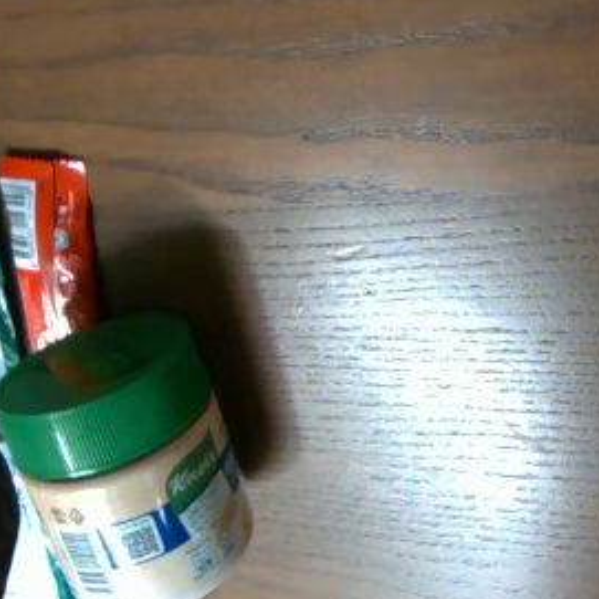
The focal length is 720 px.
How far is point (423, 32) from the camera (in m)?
0.203
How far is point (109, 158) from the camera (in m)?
0.246
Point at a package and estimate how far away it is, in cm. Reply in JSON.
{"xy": [43, 180], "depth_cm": 25.2}
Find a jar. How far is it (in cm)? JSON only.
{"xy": [107, 403], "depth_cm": 21.1}
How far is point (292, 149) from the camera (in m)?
0.226
